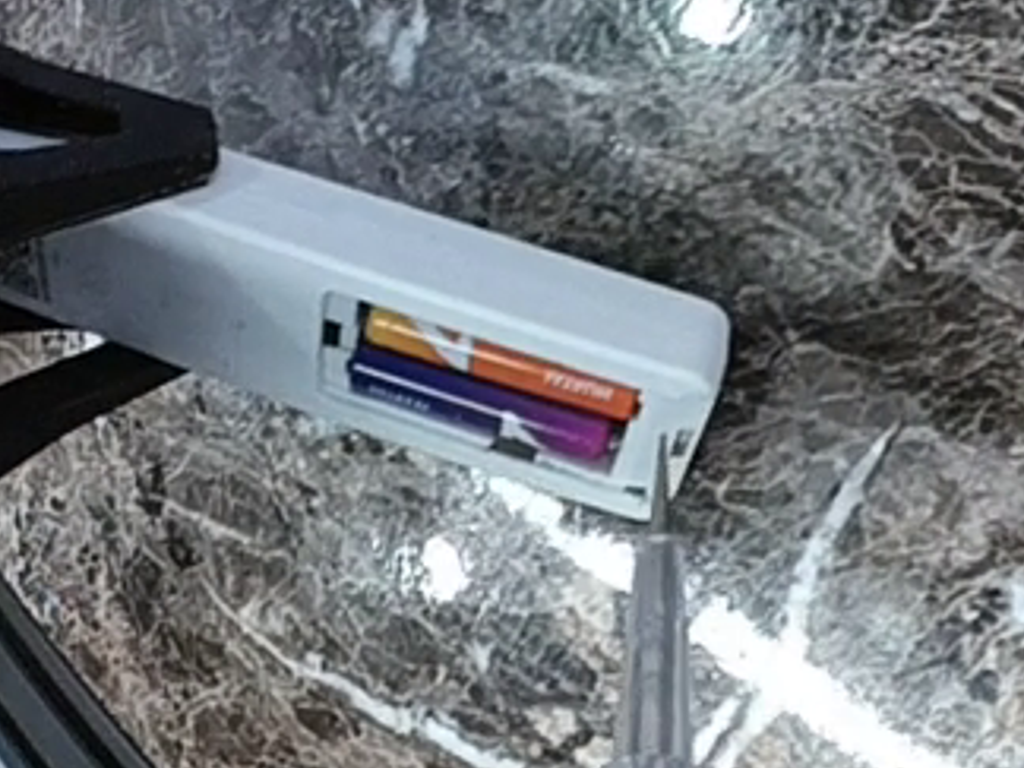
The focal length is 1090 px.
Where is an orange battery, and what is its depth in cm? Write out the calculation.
Position in the image: (447, 349)
Edges: (365, 323), (636, 408)
Apparent span = sqrt((636 - 365)^2 + (408 - 323)^2) = 284 px
True span: about 4.4 cm
Distance = focal length * true span / apparent span = 1090 * 4.4 / 284 = 16.9 cm
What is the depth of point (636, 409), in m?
0.164
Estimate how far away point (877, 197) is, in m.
0.178
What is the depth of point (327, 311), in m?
0.162
